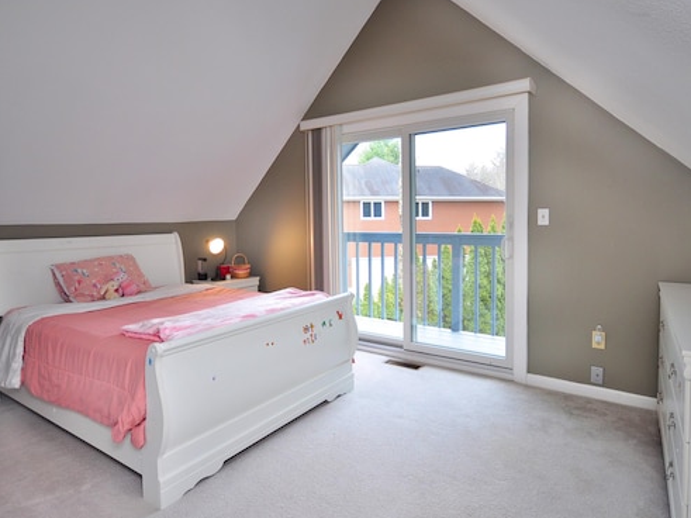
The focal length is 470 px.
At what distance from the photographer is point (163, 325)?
2315mm

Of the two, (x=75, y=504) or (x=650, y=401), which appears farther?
(x=650, y=401)

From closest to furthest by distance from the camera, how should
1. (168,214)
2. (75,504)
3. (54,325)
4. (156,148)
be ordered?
(75,504) → (54,325) → (156,148) → (168,214)

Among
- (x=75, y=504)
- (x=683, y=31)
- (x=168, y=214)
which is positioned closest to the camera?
(x=683, y=31)

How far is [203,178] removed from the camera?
4187mm

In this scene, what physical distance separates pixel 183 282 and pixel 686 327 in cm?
384

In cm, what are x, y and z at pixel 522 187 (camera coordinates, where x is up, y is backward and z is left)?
(49, -319, -122)

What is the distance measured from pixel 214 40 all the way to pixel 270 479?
2704 millimetres

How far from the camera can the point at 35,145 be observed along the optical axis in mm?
3025

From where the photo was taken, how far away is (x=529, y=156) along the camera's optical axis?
10.4ft

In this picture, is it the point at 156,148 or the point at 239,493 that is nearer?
the point at 239,493

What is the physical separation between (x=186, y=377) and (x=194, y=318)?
1.78 ft

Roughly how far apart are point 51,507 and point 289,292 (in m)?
1.71

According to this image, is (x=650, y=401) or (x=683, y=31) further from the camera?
(x=650, y=401)

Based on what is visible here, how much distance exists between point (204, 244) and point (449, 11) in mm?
3019

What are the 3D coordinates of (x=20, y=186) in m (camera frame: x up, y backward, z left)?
(0.48, -3.21, 2.17)

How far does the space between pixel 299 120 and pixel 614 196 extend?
9.11 ft

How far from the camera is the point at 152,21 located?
9.08 feet

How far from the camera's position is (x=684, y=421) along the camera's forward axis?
1433 millimetres

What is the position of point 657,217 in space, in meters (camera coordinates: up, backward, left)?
(0.25, -2.73, -1.85)

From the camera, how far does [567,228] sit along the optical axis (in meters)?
3.04

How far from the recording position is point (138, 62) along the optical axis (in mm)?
2935

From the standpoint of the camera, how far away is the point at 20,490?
7.03 ft
